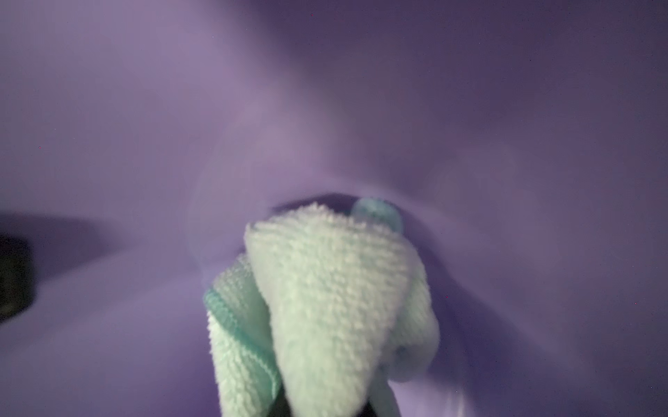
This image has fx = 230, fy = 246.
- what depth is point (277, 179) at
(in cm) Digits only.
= 6.7
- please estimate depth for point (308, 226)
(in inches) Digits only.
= 2.5
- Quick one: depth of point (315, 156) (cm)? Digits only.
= 6.3
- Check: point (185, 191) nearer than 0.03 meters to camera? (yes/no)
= no
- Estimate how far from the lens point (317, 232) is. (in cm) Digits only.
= 6.3
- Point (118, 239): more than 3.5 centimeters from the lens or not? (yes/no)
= yes
